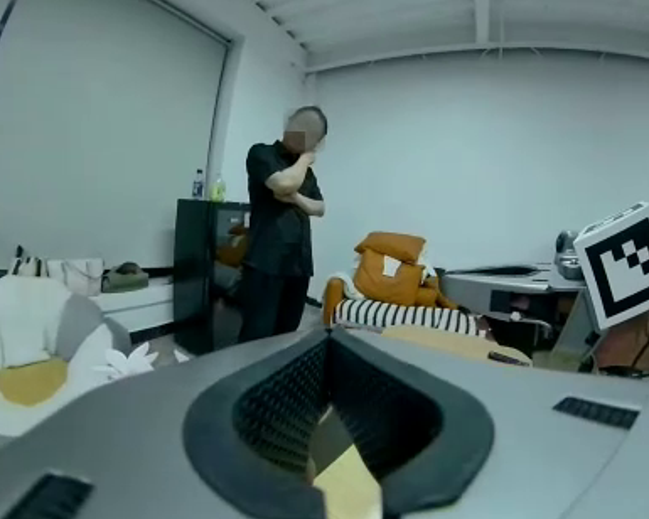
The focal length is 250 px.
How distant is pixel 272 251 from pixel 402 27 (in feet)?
8.16

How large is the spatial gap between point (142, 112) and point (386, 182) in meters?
2.19

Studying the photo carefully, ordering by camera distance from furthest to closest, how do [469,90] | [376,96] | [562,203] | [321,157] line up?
[321,157], [376,96], [469,90], [562,203]

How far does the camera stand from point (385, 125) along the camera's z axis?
2.29 meters

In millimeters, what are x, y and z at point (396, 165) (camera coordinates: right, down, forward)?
(710, -890, 2300)

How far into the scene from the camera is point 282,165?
1117 millimetres

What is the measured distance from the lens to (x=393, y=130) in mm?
2256

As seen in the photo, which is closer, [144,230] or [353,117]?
[144,230]

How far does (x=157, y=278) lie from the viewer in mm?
1816

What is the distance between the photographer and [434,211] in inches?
86.94

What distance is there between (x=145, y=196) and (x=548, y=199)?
322.2 centimetres

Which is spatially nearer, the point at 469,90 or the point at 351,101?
the point at 469,90

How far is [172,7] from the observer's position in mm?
1223

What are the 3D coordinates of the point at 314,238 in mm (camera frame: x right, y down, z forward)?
(-113, -230, 2834)

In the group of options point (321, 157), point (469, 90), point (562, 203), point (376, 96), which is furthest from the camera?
point (321, 157)

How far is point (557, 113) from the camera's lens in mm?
1513

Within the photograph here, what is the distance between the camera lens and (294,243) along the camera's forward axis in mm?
1216

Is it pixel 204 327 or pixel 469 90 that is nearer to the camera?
pixel 204 327

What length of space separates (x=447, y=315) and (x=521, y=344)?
1806 millimetres

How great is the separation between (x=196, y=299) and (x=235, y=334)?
39.9 cm

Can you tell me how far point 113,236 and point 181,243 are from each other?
511 millimetres

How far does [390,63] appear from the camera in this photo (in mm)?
2132

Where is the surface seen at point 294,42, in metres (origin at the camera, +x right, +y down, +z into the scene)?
(-0.346, -2.349, 2.158)
